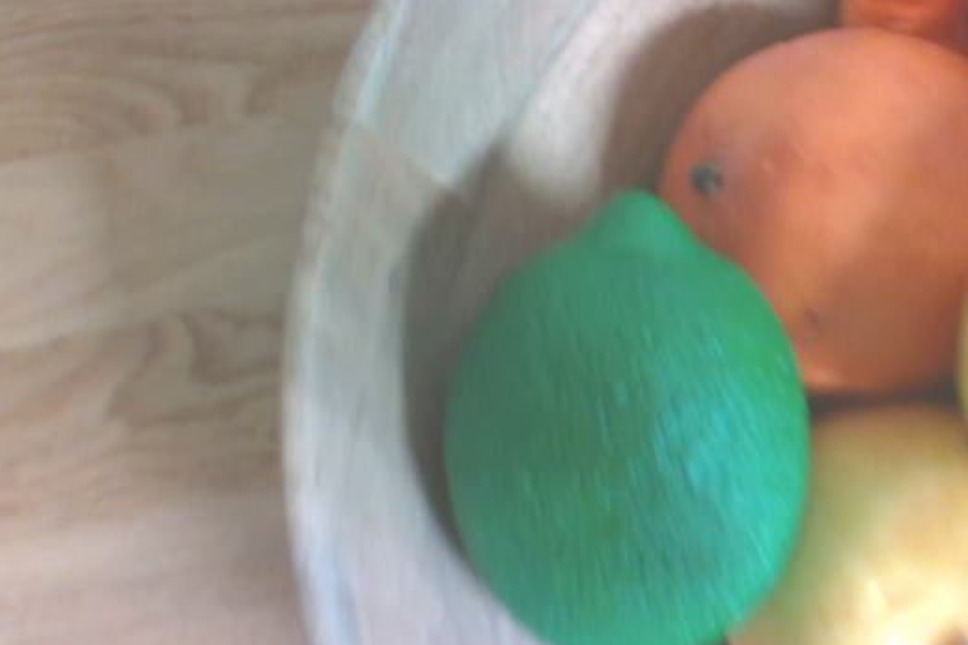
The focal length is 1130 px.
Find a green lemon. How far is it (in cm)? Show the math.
Pixel: (627, 431)
Opposite edges: (496, 596), (763, 296)
Size in pixels = sqrt((763 - 496)**2 + (596 - 296)**2) = 402 px
Real size ~ 7.4 cm
Distance from the camera = focal length * real size / size in pixels = 1130 * 7.4 / 402 = 20.8 cm
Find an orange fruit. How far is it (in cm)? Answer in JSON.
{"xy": [862, 200], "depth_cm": 21.2}
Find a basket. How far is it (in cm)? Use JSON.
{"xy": [364, 403], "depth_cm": 20.3}
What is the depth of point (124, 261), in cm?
31.1
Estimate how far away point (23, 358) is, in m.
0.309
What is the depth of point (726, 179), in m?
0.226
